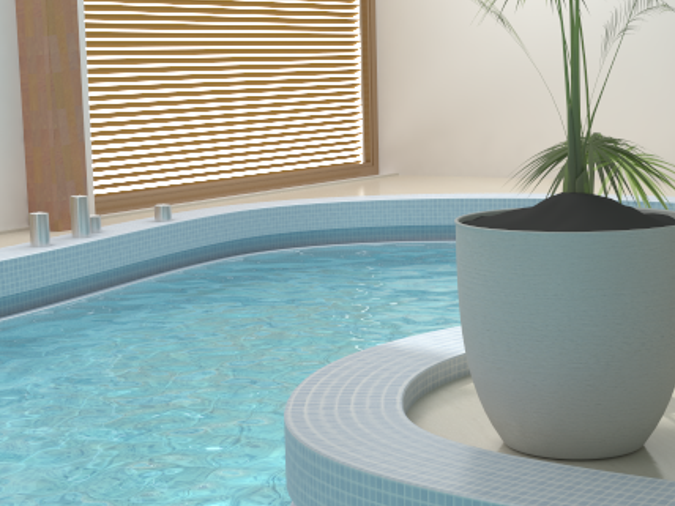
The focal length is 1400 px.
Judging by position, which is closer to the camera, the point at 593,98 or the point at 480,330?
the point at 480,330

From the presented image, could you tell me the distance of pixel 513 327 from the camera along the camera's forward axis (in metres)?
3.69

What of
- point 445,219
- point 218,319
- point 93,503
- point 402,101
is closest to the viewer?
point 93,503

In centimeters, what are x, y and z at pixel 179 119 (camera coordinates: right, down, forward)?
(-134, -113, 1186)

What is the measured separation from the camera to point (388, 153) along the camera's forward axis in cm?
1397

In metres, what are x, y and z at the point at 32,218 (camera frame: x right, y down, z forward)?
(-1.79, -0.20, 8.18)

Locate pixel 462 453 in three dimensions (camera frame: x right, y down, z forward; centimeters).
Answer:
(33, 52, 362)

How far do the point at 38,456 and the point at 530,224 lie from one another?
6.86 feet

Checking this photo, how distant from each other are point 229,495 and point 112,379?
187cm

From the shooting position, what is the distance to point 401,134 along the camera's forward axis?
13867mm

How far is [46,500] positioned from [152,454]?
22.7 inches

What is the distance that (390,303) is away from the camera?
795 centimetres

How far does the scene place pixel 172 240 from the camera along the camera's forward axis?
9357 millimetres

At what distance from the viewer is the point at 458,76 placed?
44.1 ft

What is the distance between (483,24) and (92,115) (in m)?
4.11

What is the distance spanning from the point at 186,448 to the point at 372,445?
1.44m

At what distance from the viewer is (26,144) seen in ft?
32.1

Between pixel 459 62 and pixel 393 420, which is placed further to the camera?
pixel 459 62

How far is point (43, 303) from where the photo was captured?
819 cm

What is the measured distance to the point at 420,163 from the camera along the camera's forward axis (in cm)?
1378

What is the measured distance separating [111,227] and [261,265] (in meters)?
1.10

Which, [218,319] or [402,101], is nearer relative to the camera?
[218,319]

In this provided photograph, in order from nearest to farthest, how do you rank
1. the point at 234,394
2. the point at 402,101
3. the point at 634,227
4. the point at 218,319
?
1. the point at 634,227
2. the point at 234,394
3. the point at 218,319
4. the point at 402,101
